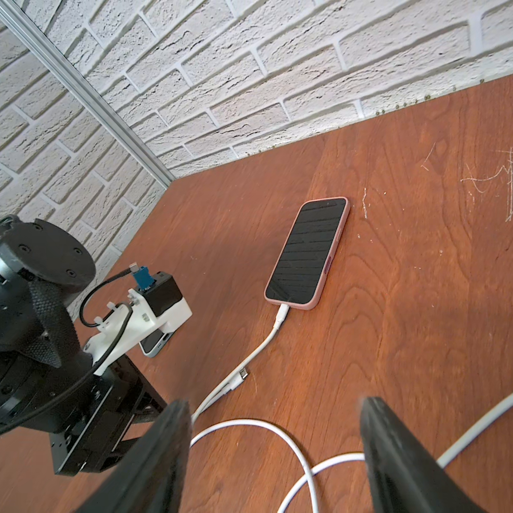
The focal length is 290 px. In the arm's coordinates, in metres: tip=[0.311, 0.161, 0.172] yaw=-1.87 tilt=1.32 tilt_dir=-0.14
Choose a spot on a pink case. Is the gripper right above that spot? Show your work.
Pink case: pixel (328, 264)
Spot straight below the gripper: (404, 497)
Error right in the picture ≈ -0.025 m
Error up in the picture ≈ 0.199 m
Picture right, in the arm's axes = (cos(yaw), sin(yaw)) = (cos(-1.87), sin(-1.87)) = (-0.295, -0.956)
Picture up, in the arm's axes = (-sin(yaw), cos(yaw)) = (0.956, -0.295)
Move = error right × picture right + error up × picture up = -0.025 × (-0.295, -0.956) + 0.199 × (0.956, -0.295) = (0.198, -0.035) m
New position = tip + move = (0.311, 0.161) + (0.198, -0.035) = (0.509, 0.126) m
Length of the move = √(0.198² + (-0.035)²) = 0.201 m
Lined up (within 0.02 m)? 0.201 ≥ 0.02, so no
